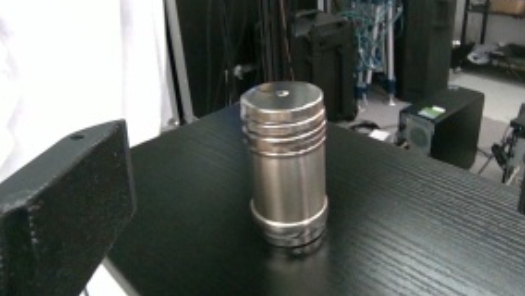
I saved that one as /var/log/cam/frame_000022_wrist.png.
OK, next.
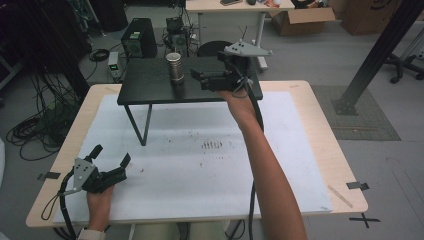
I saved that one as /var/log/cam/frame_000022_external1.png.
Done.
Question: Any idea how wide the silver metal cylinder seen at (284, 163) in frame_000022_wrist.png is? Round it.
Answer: around 4cm

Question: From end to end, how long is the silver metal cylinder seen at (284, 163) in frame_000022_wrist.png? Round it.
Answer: around 9cm

